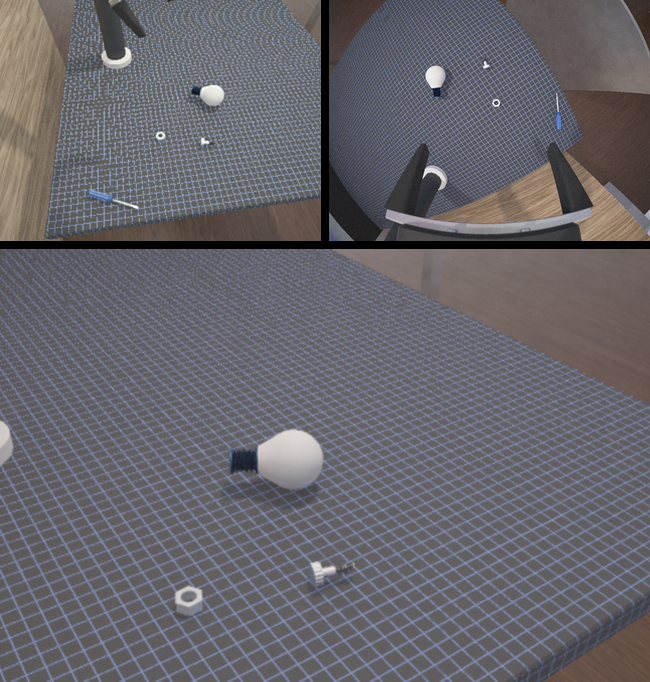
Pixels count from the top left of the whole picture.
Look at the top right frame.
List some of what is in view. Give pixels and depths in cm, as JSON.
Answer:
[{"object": "bulb", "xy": [435, 79], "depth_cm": 34.4}, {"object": "screwdriver", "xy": [558, 116], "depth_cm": 38.8}, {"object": "nut", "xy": [496, 105], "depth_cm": 39.1}, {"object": "bolt", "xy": [485, 63], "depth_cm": 36.7}]

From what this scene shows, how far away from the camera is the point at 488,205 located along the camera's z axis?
80.1 cm

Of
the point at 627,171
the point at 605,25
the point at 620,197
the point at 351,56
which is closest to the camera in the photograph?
the point at 605,25

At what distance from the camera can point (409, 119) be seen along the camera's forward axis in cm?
41.8

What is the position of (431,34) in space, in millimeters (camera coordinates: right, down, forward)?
(-175, -258, 365)

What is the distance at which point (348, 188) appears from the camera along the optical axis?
0.519m

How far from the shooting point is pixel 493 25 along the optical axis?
1.170ft

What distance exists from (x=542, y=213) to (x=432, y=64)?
0.708m

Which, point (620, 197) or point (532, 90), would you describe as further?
point (620, 197)

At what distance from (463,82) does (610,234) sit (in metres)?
0.661

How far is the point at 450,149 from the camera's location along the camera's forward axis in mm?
431

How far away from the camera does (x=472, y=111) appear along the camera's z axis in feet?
1.334

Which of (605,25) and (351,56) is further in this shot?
(351,56)

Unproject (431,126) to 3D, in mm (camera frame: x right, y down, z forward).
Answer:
(-177, 17, 419)

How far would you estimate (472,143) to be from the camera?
1.393 feet

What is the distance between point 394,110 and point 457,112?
22.3cm

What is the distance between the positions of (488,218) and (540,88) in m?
0.714

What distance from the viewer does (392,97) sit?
1.331 feet
